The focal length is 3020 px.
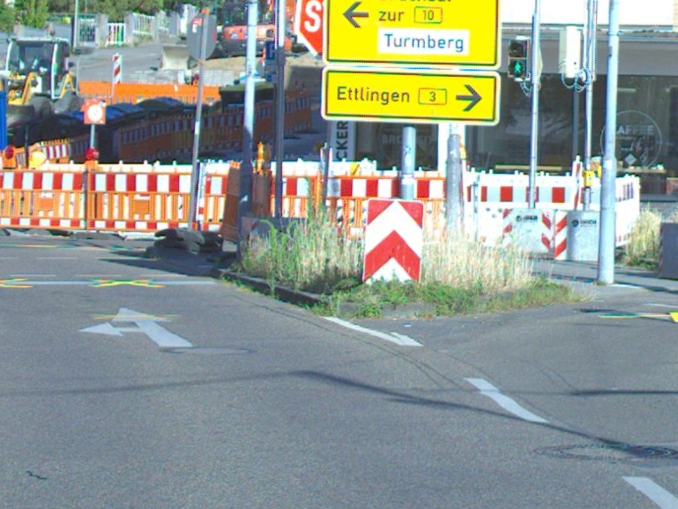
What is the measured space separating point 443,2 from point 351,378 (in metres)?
9.89

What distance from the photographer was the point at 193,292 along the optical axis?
29.7 metres

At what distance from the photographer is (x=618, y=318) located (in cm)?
2613

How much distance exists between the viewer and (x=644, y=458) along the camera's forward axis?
1488 centimetres

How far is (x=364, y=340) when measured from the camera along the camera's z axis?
2310cm

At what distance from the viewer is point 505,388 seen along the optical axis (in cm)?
1916

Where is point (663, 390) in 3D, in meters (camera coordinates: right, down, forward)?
(2.07, 0.86, 19.25)

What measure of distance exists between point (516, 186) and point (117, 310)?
2004 cm

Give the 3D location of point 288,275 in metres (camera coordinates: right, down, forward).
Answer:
(-0.51, 0.22, 30.78)

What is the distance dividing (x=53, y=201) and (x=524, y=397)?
2935cm

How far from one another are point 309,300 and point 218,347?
6.26 meters

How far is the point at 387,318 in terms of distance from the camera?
85.4 feet

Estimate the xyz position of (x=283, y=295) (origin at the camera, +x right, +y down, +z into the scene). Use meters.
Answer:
(-0.54, 0.39, 29.57)

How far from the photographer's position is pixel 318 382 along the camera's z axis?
1932cm

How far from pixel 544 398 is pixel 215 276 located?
14.2 metres

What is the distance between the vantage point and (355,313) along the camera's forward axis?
26.5m

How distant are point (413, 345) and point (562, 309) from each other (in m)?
5.23

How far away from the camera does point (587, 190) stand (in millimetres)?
45372
